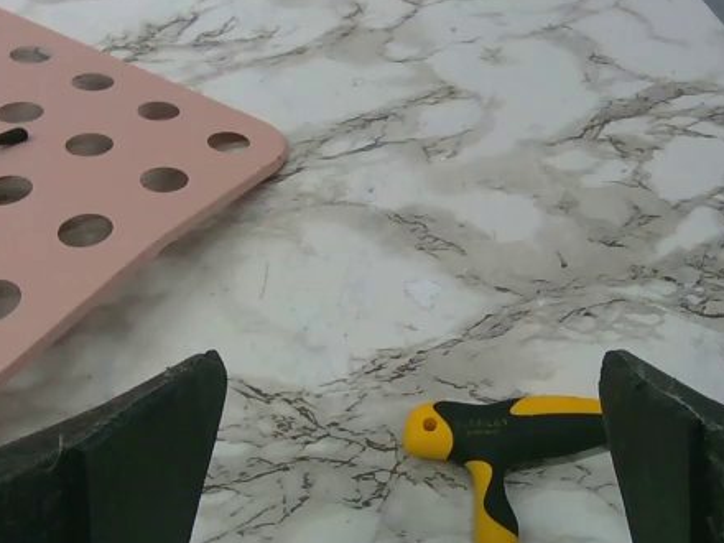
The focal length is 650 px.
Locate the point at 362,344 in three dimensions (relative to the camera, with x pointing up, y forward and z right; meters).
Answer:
(-0.029, 0.257, 0.001)

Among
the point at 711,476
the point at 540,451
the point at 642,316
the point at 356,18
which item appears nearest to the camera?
the point at 711,476

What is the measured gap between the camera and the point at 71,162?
29.5cm

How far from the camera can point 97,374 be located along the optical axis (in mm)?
262

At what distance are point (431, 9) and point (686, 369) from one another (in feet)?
0.902

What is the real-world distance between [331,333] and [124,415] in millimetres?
154

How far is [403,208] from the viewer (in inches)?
11.81

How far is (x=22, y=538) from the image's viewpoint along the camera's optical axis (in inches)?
3.24

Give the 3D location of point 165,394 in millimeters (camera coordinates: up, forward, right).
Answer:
(-23, 124, -36)

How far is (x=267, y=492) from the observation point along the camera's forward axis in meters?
0.224

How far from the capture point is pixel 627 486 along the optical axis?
123mm

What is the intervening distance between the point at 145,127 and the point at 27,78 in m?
0.074

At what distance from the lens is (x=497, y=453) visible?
0.210 meters

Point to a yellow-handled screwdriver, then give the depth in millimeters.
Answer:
(507, 441), 211 millimeters

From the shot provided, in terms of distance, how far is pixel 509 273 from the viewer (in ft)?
0.887

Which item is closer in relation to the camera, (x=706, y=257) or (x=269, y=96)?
(x=706, y=257)

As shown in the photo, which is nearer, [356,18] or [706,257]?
[706,257]

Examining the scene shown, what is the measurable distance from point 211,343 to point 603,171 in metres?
0.195
